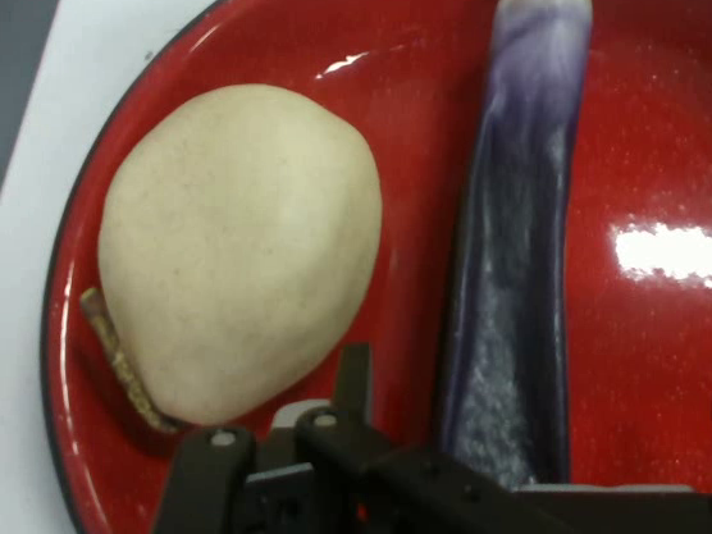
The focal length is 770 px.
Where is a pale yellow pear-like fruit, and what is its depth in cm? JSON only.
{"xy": [237, 254], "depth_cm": 19.0}
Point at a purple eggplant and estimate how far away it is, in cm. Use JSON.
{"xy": [526, 241], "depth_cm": 21.1}
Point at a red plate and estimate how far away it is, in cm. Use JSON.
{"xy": [680, 150], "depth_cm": 25.4}
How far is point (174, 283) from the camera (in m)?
0.191
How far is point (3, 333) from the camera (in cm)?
25.1
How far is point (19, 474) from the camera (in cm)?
23.7
